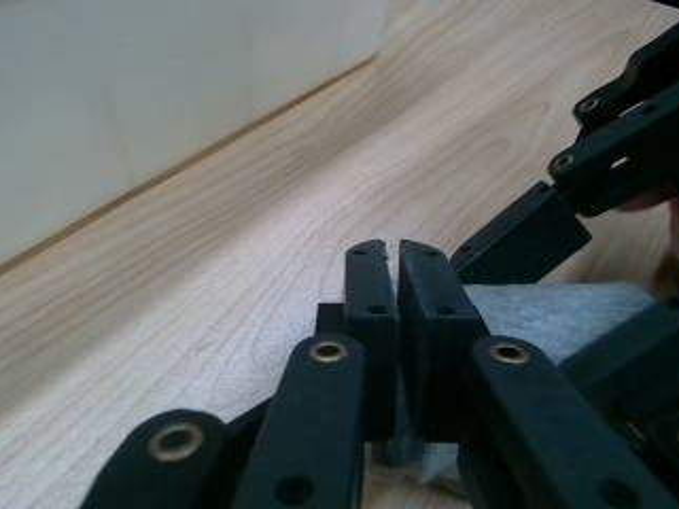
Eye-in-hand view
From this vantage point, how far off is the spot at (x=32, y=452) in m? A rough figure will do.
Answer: 0.11 m.
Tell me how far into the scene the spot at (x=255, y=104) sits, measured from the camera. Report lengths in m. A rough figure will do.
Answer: 0.19 m.
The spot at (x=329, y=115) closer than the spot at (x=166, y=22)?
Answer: No.
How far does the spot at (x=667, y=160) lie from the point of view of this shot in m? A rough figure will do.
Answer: 0.11 m.
